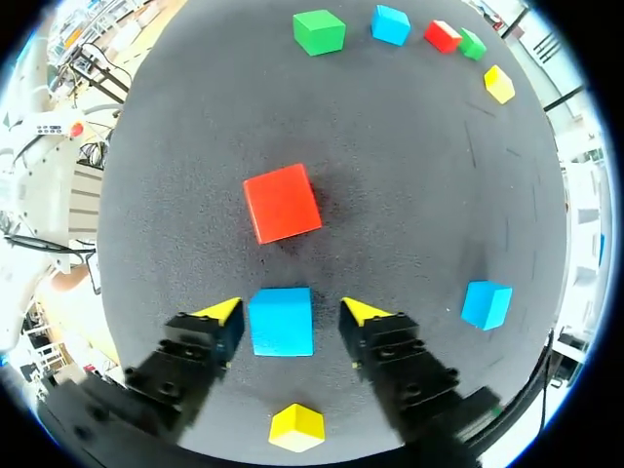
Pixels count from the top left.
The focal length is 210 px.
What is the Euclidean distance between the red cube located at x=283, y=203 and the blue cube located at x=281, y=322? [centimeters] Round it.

5 centimeters

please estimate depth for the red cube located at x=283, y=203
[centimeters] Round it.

9 centimeters

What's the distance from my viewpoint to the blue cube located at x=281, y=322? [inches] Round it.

3 inches

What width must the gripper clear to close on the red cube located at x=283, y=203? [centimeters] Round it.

3 centimeters

